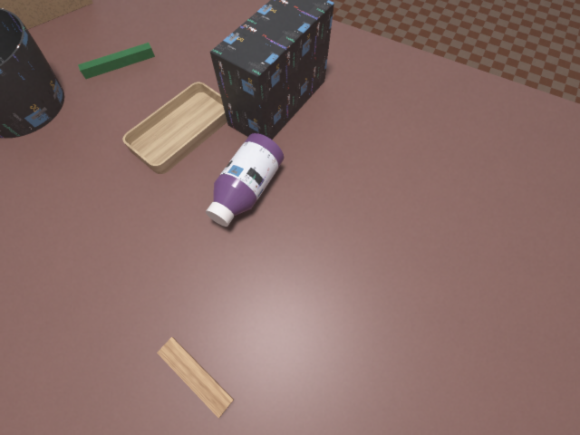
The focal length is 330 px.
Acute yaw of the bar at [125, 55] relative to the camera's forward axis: 63°
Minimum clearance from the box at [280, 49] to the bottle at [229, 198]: 0.019 meters
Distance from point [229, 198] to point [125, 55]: 0.330 meters
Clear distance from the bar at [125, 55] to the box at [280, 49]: 0.189 meters
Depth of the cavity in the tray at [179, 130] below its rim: 0.017 meters
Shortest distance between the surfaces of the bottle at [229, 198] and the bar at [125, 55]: 0.253 meters
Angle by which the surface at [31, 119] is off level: 81°
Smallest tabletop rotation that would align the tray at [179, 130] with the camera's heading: 40°
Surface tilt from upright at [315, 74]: 0°
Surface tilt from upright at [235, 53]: 90°
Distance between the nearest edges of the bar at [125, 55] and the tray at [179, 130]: 0.112 meters
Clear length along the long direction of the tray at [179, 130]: 0.138 meters
